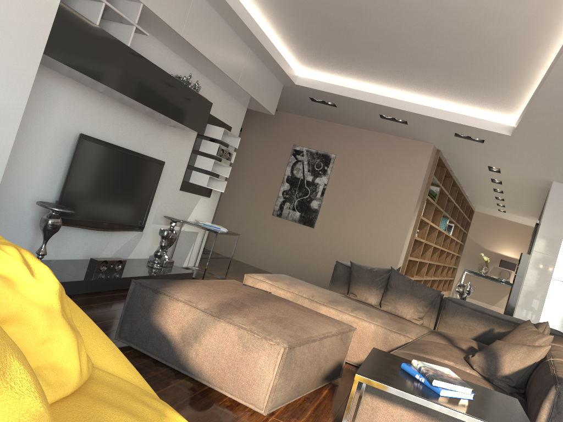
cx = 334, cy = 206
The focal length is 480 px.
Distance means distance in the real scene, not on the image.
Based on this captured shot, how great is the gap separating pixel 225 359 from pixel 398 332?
1.57 metres

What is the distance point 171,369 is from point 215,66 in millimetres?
2910

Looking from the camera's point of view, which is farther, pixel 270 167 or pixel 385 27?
pixel 270 167

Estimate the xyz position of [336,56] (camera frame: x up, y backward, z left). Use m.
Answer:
(1.56, -5.03, -0.02)

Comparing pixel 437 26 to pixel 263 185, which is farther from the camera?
pixel 263 185

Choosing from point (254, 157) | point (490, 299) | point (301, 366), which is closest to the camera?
point (301, 366)

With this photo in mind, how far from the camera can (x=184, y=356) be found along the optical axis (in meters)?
2.53

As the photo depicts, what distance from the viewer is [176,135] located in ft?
16.0

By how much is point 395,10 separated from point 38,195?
2.94 m

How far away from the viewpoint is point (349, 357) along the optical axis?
3.70 m

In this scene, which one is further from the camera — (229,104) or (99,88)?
(229,104)

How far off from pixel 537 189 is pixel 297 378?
6447mm

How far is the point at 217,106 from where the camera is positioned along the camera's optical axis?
18.0 ft

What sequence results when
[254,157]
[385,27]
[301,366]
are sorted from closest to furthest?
[301,366] → [385,27] → [254,157]

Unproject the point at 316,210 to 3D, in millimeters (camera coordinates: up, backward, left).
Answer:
(-69, -7327, 269)

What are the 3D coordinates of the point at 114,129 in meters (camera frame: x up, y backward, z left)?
(0.64, -4.00, 1.82)

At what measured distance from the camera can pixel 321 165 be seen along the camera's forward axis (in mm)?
7409

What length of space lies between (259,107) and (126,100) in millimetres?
2249

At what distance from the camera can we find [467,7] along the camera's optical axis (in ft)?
10.8

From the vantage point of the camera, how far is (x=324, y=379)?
2.95 meters

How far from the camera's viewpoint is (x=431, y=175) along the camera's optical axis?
23.3 feet

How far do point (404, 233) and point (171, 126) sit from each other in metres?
3.56

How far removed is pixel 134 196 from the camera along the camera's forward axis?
428cm
